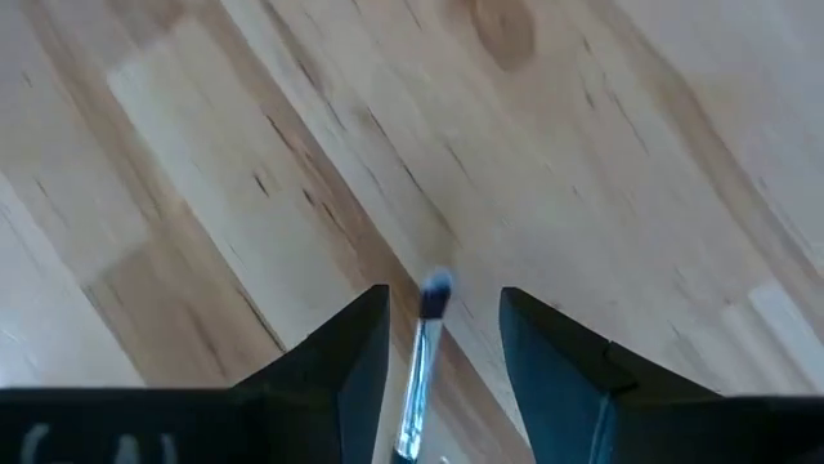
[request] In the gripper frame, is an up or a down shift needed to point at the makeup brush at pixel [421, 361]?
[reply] down
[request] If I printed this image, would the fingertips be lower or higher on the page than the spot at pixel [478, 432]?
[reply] higher
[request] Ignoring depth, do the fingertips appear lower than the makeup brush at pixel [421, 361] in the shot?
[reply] no
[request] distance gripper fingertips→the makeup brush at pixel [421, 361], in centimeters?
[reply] ~2.5 centimeters
